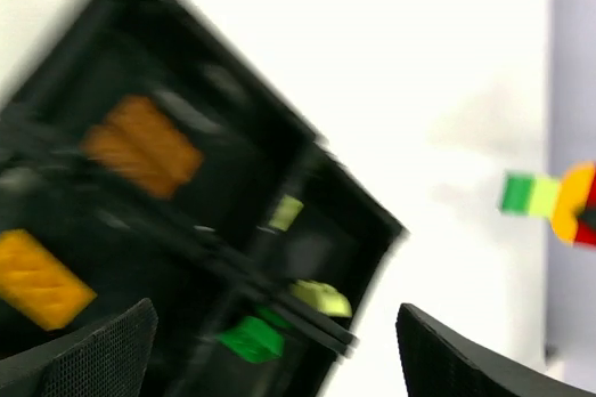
If a divider were set up midway between the yellow brick @ x=13, y=266 and the green end brick @ x=519, y=184, which compartment would the green end brick @ x=519, y=184 end up in, from the camera's view: right or left?
Answer: right
If the picture loses rows of pixels from its top, does the yellow brick @ x=13, y=266 outlast the green end brick @ x=519, y=184?
Answer: yes
Would it be wrong to say the yellow brick @ x=13, y=266 is in the left half of the picture?
Answer: no
